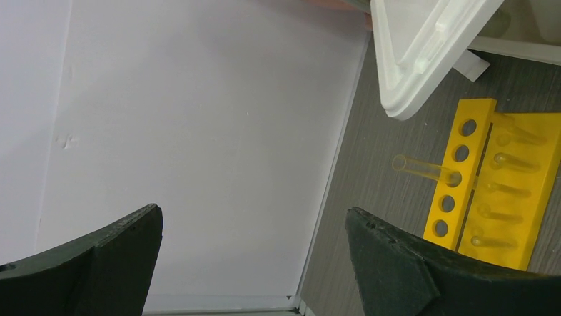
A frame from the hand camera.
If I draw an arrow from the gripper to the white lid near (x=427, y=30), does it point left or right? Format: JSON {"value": "right"}
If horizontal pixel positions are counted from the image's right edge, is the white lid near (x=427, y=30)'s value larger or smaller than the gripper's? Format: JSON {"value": "smaller"}
